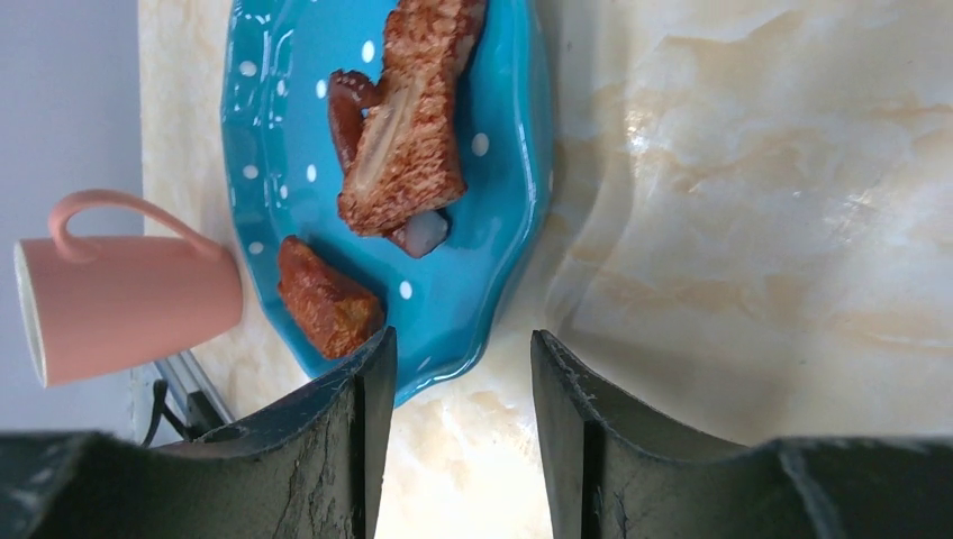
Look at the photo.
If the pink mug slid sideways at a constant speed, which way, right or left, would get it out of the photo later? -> right
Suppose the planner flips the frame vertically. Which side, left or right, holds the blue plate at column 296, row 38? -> left
